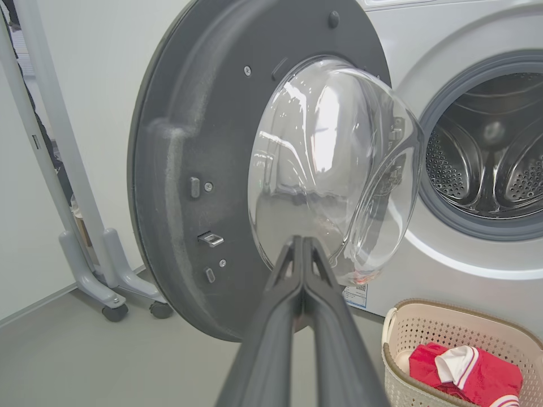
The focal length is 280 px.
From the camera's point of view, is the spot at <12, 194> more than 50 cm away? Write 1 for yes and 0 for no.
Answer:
1
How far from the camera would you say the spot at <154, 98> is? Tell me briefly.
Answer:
21.3 cm, roughly.
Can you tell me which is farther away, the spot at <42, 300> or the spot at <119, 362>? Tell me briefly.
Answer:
That's the spot at <42, 300>.
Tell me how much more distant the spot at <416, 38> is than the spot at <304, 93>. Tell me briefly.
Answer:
by 18.7 cm
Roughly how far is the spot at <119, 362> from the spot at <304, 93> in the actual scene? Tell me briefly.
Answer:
Somewhere around 72.6 cm.
